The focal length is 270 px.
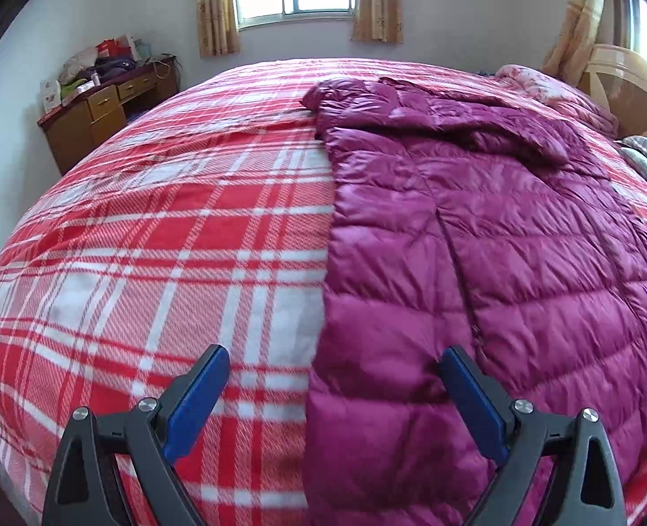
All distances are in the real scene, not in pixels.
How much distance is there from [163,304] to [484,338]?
16.8 centimetres

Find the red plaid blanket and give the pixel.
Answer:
(162, 240)

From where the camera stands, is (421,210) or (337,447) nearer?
(337,447)

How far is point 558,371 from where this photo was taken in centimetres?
9.0

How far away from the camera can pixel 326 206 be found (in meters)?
0.19

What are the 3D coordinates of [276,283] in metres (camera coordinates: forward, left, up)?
(0.146, 0.025, -0.011)

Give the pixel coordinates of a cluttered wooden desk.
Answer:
[105, 107]

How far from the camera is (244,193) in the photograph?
20.5cm

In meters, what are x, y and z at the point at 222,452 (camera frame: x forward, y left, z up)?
(0.089, 0.043, -0.079)

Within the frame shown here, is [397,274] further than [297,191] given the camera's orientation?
No

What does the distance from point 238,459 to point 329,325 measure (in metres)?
0.07

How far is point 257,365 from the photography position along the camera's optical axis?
0.382 ft

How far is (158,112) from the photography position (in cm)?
50.4

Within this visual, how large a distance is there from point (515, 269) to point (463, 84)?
0.85 meters

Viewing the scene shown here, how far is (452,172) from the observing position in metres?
0.18

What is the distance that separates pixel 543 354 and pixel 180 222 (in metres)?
0.24

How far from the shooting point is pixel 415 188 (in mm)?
171

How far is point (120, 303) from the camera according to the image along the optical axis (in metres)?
0.13

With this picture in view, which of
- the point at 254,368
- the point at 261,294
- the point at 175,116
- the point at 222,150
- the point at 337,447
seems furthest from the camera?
the point at 175,116
